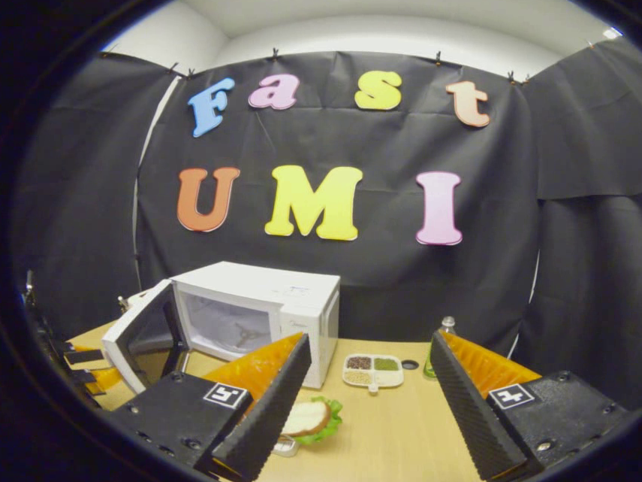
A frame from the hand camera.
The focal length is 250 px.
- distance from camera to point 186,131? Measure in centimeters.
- Approximately 85.2 centimeters.
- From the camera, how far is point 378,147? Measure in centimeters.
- It's 83.9 centimeters away.
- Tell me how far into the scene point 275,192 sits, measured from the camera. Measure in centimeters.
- Roughly 92.2 centimeters from the viewpoint.
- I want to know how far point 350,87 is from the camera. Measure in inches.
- Depth: 33.0 inches.
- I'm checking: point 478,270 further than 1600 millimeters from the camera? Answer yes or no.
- no
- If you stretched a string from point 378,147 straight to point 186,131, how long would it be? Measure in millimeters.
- They're about 852 millimeters apart.
